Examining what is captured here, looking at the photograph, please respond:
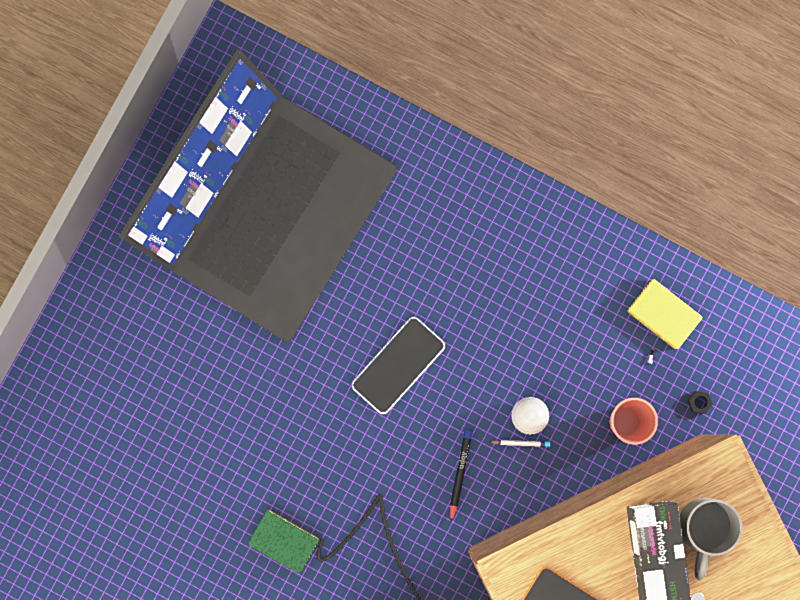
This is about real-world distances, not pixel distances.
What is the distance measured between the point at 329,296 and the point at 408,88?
1.028m

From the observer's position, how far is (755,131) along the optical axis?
3701mm

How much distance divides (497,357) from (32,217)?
1309mm

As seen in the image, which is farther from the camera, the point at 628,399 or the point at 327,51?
the point at 327,51

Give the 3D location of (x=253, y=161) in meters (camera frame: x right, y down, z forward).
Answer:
(-0.227, -0.214, 2.783)

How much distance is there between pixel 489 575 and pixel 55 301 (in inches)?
32.30

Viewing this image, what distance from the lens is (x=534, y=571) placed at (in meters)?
2.458

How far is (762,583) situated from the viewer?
2457mm

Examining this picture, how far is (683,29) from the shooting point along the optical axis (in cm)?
371.7

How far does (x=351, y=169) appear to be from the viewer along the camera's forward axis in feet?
9.133

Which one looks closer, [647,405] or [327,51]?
[647,405]

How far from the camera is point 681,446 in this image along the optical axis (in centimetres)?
271.2

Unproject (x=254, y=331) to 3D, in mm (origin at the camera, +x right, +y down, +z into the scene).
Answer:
(-225, 49, 2777)

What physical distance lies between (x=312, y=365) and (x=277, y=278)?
145mm

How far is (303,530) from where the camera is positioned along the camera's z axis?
2.741 m

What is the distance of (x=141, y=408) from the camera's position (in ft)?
9.080
